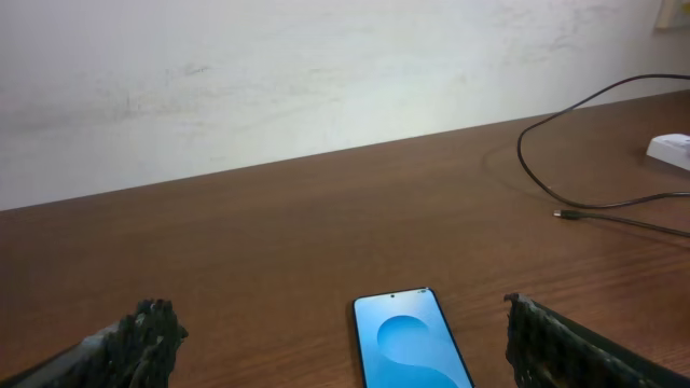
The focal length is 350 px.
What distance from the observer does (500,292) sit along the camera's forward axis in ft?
1.045

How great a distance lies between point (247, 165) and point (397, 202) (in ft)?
0.923

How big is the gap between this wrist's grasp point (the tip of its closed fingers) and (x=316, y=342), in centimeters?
21.5

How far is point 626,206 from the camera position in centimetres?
41.6

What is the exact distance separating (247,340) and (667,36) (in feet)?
3.102

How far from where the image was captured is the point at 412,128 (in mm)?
653

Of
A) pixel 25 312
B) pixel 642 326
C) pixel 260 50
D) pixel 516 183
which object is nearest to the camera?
pixel 642 326

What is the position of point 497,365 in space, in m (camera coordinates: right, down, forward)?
(0.113, 0.127, 0.257)

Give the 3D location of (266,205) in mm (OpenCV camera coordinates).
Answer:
(-110, 15, 490)

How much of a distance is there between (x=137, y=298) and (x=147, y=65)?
33.5cm

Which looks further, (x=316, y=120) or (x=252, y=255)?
(x=316, y=120)

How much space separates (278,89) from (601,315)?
0.499 metres

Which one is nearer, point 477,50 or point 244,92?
point 244,92

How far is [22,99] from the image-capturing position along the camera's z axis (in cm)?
48.1

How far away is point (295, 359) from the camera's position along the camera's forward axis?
277 millimetres

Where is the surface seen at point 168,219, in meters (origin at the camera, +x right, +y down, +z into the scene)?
(-0.243, 0.034, 0.480)

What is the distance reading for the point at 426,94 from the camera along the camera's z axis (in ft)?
2.060

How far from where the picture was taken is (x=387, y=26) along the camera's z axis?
557 mm

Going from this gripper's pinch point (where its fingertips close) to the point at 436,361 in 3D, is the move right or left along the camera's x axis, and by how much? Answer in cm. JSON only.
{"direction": "right", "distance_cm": 6.9}

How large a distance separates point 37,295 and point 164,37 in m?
0.358

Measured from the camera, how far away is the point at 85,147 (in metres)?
0.528

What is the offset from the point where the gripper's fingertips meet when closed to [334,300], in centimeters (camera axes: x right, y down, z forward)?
(-0.9, 6.5, 23.3)

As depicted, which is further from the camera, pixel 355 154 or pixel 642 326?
pixel 355 154

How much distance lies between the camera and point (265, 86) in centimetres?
55.4

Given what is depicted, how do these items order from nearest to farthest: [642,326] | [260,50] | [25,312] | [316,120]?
[642,326]
[25,312]
[260,50]
[316,120]

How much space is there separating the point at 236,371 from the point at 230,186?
329mm

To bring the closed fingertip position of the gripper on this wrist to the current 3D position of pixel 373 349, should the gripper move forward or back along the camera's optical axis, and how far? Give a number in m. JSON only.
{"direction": "forward", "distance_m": 0.181}
